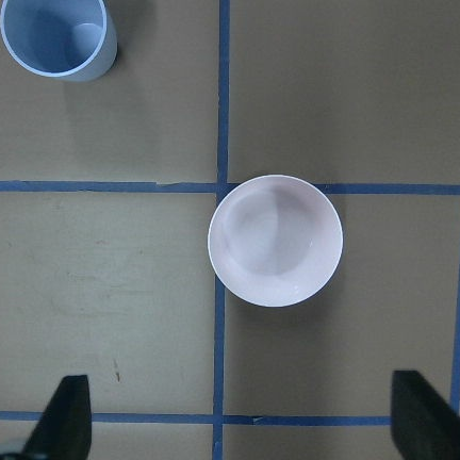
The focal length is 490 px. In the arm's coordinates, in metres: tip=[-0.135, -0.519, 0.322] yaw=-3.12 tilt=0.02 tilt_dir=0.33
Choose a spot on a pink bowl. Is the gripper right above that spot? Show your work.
Pink bowl: pixel (275, 239)
Where the gripper would land: (219, 228)
Offset right in the image ≈ 0.055 m
Offset up in the image ≈ -0.011 m
Image right, in the arm's axes = (cos(yaw), sin(yaw)) = (cos(-3.12), sin(-3.12)) = (-1.000, -0.022)
Image up, in the arm's axes = (-sin(yaw), cos(yaw)) = (0.022, -1.000)
Move = offset right · image right + offset up · image up = 0.055 · (-1.000, -0.022) + (-0.011) · (0.022, -1.000) = (-0.055, 0.010) m
New position = tip + move = (-0.135, -0.519) + (-0.055, 0.010) = (-0.190, -0.509) m
Length of the move = √((-0.055)² + 0.010²) = 0.056 m
Lined up (within 0.02 m)? 0.056 ≥ 0.02, so no
